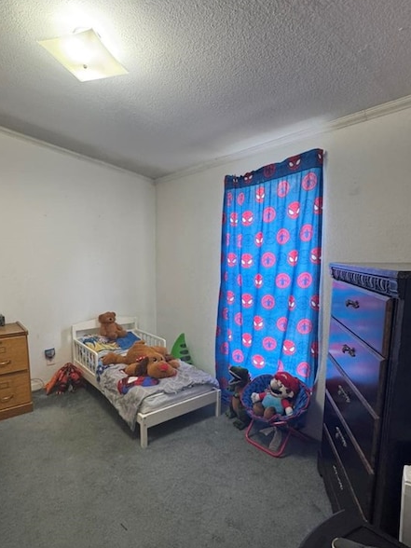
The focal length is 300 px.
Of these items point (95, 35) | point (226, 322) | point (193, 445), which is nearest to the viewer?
point (95, 35)

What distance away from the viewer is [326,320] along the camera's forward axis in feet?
7.89

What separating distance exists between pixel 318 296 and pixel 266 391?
2.78 feet

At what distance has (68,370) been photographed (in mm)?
2985

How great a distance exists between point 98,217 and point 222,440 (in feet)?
8.63

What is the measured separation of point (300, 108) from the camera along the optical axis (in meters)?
2.22

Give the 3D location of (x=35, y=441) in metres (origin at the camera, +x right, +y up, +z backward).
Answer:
(-1.30, -1.28, -2.08)

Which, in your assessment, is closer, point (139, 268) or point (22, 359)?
point (22, 359)

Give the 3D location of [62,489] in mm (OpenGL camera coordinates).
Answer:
(-872, -1319, -1650)

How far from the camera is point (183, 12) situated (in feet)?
4.74

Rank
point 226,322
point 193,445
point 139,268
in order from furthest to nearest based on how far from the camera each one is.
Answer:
point 139,268, point 226,322, point 193,445

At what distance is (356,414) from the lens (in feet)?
4.77

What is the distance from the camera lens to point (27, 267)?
2.86 m

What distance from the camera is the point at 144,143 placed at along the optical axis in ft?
9.39

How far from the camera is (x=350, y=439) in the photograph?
149 centimetres

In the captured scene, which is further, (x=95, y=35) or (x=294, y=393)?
(x=294, y=393)

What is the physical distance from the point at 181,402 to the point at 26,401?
1404 millimetres

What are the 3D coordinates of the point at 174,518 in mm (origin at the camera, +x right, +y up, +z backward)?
(-173, -1343, -1534)

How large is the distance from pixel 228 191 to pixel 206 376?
1.74 m

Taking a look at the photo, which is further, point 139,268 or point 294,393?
point 139,268

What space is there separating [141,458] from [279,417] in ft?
3.43

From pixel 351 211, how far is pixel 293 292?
27.8 inches

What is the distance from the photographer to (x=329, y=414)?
1.88 meters
